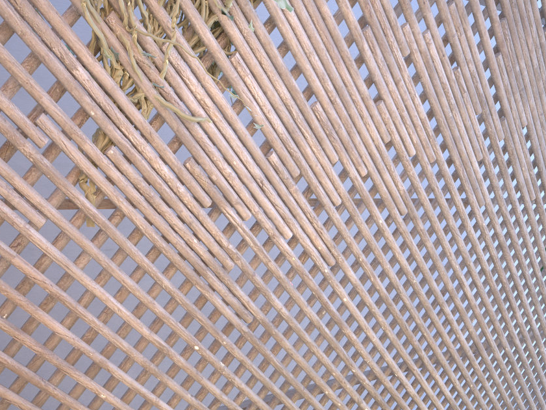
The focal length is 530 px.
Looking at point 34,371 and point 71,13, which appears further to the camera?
point 71,13

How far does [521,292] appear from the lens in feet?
9.73

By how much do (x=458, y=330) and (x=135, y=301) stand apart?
1.78 m

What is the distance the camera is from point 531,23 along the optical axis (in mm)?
2710

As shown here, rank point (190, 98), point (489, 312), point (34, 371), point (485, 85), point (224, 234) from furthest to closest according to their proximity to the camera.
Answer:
point (489, 312) > point (485, 85) > point (224, 234) > point (190, 98) > point (34, 371)

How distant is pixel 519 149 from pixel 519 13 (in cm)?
52

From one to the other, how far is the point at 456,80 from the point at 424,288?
83.8 inches

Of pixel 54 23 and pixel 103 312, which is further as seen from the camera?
pixel 103 312

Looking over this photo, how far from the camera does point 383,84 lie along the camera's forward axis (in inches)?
86.9

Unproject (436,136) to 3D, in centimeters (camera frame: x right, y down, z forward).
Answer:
(68, -26, 250)

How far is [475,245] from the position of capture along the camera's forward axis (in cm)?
267

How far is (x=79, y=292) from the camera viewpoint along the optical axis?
2.94 m

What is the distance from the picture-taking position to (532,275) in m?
3.13

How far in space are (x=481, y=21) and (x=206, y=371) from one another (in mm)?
2233

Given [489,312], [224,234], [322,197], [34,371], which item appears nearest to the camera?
[34,371]

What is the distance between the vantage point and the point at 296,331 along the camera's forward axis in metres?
2.04

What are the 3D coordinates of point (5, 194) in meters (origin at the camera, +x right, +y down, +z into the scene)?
(-0.68, -0.02, 1.44)

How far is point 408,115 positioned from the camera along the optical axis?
2.31 m

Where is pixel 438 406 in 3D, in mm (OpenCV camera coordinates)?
(872, 992, 2641)

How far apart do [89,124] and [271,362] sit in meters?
1.65

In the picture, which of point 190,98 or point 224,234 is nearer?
point 190,98

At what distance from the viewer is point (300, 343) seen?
213 centimetres

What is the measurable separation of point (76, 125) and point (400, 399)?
180 cm
